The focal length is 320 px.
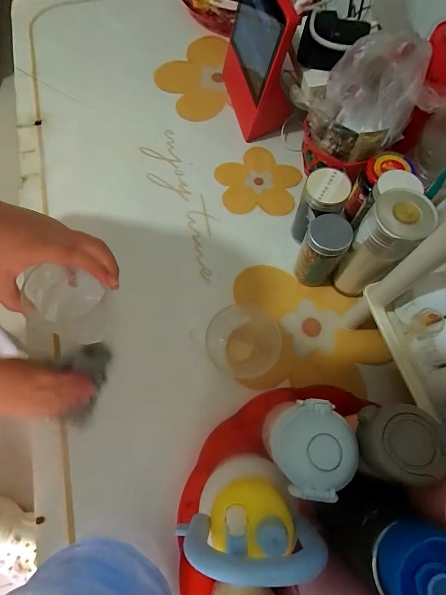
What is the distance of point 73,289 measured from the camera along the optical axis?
380 millimetres

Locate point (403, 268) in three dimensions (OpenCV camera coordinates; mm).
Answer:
(189, -30, 335)

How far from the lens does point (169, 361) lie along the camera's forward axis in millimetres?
604

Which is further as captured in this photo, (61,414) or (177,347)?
(177,347)

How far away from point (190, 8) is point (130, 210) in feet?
1.797

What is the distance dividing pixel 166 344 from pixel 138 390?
102 millimetres

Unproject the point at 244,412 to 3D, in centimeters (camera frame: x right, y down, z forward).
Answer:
(3.0, 15.6, 43.4)

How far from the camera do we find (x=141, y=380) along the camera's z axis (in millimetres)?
603

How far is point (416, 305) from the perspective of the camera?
0.376m

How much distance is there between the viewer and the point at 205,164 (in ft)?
2.062

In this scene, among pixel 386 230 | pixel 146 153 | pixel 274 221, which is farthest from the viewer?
pixel 146 153

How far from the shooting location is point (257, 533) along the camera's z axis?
284 millimetres

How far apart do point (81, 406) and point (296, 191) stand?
1.659ft

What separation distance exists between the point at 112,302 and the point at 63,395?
19.4 cm

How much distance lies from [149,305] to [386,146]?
0.472 meters

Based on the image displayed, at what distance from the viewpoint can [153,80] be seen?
0.772 m

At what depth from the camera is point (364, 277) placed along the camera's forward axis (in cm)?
46.7

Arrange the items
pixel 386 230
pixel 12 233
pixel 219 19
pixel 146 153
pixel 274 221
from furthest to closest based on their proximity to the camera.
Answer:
pixel 219 19, pixel 146 153, pixel 274 221, pixel 386 230, pixel 12 233

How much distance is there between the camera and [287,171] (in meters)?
0.611

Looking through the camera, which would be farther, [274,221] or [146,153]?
[146,153]

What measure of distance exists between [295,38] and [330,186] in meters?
0.311

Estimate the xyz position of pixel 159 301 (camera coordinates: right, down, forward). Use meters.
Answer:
(-0.117, 0.007, 0.592)

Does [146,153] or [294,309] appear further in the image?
[146,153]
